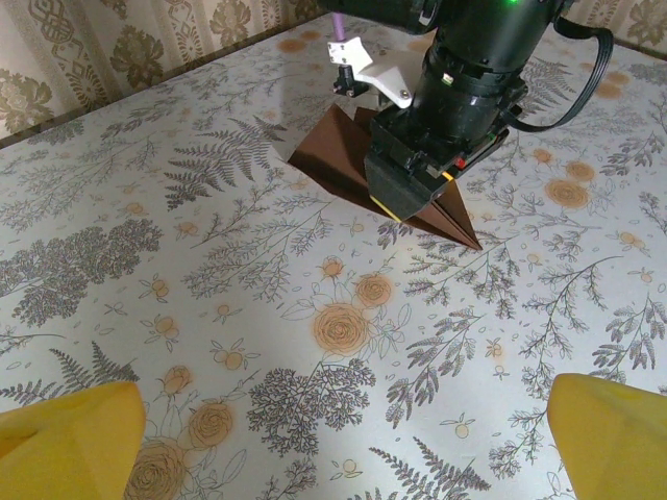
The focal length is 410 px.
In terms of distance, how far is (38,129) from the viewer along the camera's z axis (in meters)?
0.459

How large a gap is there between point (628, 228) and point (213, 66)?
0.506 m

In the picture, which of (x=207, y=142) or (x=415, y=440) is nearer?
(x=415, y=440)

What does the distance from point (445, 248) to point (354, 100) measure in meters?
0.234

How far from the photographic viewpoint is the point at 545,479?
236 millimetres

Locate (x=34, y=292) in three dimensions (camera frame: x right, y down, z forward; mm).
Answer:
(-235, 32, 312)

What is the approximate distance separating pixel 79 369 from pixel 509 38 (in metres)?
0.333

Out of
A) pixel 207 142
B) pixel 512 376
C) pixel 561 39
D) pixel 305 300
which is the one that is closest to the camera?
pixel 512 376

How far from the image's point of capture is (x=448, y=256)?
338 mm

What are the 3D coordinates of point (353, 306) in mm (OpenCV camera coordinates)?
(13, 42, 307)

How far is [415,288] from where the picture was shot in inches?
12.55

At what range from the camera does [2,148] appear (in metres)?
0.435

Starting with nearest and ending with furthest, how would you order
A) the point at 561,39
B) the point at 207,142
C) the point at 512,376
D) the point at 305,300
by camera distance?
the point at 512,376 < the point at 305,300 < the point at 207,142 < the point at 561,39

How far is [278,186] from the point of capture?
0.388 metres

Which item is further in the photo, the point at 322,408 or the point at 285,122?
the point at 285,122

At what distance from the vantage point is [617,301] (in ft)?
1.024

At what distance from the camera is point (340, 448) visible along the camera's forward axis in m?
0.246

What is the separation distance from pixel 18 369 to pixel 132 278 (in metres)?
0.093

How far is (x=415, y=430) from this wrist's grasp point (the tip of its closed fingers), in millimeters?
184

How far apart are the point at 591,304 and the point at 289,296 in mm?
233

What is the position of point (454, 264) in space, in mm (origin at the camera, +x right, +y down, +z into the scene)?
(97, 11, 333)

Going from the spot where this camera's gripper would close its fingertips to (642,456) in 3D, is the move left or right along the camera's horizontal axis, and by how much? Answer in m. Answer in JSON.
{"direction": "right", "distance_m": 0.049}

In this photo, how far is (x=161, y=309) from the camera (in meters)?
0.304

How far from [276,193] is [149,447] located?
0.229 metres

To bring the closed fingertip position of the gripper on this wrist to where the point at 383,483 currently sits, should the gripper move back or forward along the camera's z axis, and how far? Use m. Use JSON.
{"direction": "forward", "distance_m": 0.141}

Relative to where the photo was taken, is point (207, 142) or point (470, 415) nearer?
point (470, 415)

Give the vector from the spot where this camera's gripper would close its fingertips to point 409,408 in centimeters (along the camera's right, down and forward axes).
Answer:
(4.5, 6.8, 16.8)
